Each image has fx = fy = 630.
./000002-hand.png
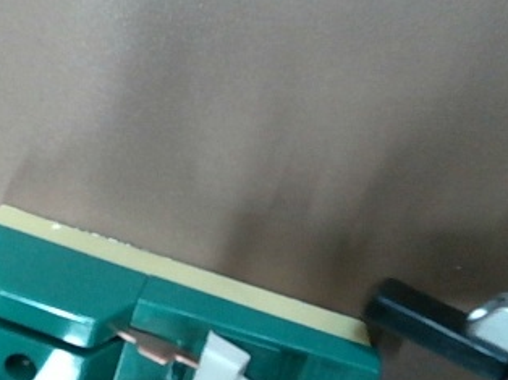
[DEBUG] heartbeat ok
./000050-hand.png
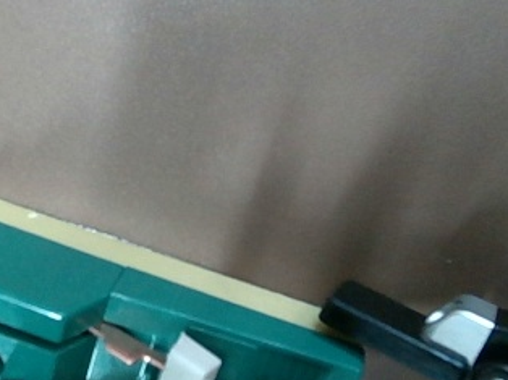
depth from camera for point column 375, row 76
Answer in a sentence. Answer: The depth is 17.0 centimetres.
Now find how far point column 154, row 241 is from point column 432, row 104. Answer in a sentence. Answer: They're about 8.4 centimetres apart.
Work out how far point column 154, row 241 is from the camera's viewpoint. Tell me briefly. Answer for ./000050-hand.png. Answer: Roughly 18.2 centimetres from the viewpoint.
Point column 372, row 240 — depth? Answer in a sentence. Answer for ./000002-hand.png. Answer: It's 18.7 centimetres away.
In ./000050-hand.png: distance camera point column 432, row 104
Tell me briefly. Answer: Approximately 17.1 centimetres.
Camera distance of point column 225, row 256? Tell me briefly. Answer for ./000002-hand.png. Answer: About 18.8 centimetres.
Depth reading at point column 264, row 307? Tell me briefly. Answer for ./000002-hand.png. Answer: Approximately 17.6 centimetres.
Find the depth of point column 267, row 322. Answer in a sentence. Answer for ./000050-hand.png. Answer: It's 16.2 centimetres away.
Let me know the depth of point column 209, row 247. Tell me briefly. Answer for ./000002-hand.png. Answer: Roughly 18.8 centimetres from the viewpoint.
